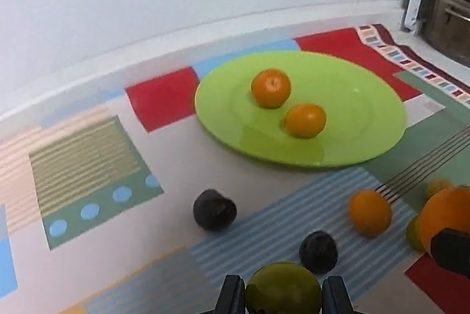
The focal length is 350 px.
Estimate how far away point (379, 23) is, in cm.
54.4
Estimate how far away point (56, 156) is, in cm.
28.9
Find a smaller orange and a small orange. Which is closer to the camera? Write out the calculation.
Smaller orange: pixel (304, 121), depth ≈ 30.2 cm
Small orange: pixel (369, 208), depth ≈ 23.8 cm
Depths: 23.8 < 30.2
Closer: small orange
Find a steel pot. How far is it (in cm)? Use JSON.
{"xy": [469, 32], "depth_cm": 46.9}
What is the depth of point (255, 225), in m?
0.252
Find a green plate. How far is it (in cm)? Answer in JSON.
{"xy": [366, 116], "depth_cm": 34.7}
